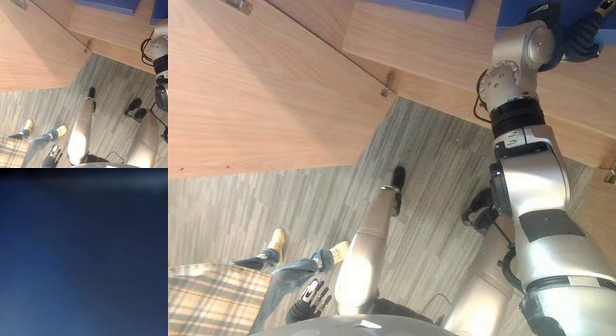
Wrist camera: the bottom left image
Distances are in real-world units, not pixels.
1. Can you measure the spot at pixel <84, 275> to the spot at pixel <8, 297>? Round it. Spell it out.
three centimetres
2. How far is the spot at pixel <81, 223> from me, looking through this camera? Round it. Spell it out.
six centimetres
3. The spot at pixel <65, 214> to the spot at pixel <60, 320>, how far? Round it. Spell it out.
three centimetres
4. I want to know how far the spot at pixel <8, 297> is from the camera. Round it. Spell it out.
seven centimetres
